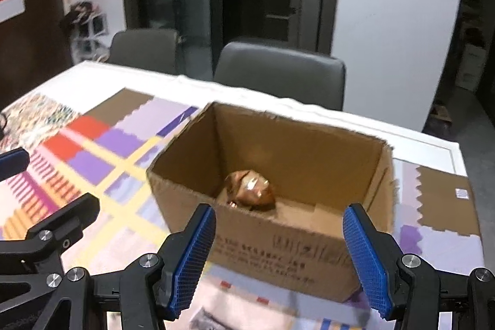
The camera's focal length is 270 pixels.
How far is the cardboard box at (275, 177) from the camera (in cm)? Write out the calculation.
True span: about 19.4 cm
Edge pixels: (250, 276), (290, 118)
Span in pixels = sqrt((290 - 250)^2 + (276 - 118)^2) = 163 px
Depth = focal length * true span / span in pixels = 270 * 19.4 / 163 = 32.1 cm
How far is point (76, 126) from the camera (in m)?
0.541
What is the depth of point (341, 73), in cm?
65.2
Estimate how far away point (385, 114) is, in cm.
138.3
